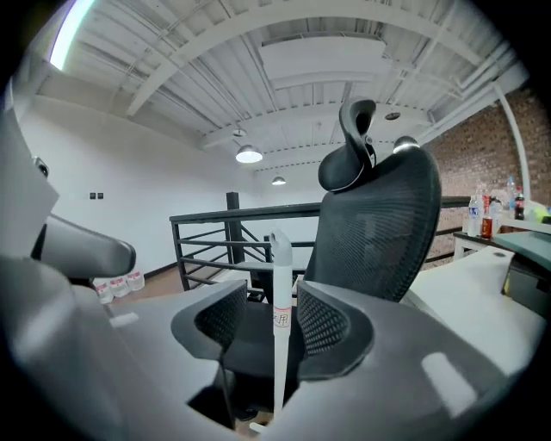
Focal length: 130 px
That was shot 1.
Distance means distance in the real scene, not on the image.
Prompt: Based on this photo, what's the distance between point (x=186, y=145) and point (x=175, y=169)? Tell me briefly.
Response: I'd say 2.2 feet.

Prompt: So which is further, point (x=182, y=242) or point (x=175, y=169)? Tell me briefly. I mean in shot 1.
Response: Point (x=175, y=169), by depth.

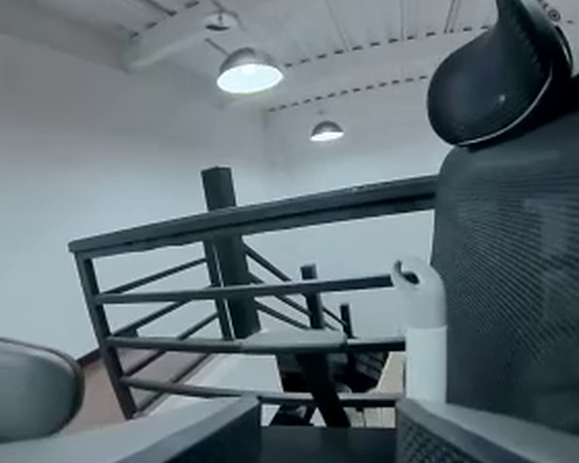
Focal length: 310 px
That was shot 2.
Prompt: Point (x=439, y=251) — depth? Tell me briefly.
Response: Roughly 1.5 feet from the viewpoint.

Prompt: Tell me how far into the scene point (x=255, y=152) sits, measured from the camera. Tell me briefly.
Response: Close to 17.4 feet.

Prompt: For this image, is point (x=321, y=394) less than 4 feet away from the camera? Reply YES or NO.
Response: YES

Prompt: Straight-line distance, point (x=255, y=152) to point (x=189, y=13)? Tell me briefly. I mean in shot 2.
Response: Approximately 9.2 feet.

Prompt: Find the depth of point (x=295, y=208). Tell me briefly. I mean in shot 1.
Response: 2.4 feet or so.

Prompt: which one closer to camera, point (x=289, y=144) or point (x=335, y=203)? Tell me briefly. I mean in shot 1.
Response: point (x=335, y=203)

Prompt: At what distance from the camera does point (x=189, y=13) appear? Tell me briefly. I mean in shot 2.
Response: About 8.6 feet.

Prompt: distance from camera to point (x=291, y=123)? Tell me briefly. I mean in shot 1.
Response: Point (x=291, y=123) sits about 7.7 feet away.

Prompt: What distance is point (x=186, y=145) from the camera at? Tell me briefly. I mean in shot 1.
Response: I'd say 7.8 feet.

